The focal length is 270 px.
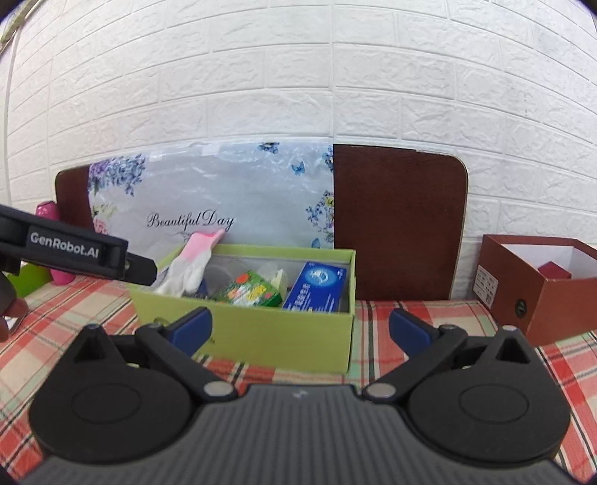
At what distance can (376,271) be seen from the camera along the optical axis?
0.430m

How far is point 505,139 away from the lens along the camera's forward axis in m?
0.354

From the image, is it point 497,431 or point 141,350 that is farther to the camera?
point 141,350

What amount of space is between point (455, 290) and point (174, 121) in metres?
0.582

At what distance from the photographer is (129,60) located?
37.9 cm

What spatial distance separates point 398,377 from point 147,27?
0.622 metres

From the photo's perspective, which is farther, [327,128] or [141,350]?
[327,128]

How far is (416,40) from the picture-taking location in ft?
1.065

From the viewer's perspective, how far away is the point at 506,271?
32.5 cm

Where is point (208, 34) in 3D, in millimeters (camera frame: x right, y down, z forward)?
(-155, -351, 357)

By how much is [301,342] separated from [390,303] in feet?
0.661

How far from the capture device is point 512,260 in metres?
0.309

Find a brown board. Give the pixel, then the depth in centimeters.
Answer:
[399, 224], 40.3 centimeters

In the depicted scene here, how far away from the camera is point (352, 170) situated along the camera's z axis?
0.389 m

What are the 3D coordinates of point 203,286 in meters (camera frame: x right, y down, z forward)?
(-0.144, 0.068, 0.396)

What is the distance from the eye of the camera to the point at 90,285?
47.5cm

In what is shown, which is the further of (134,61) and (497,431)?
(134,61)

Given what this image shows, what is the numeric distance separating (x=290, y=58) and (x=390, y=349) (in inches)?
17.41
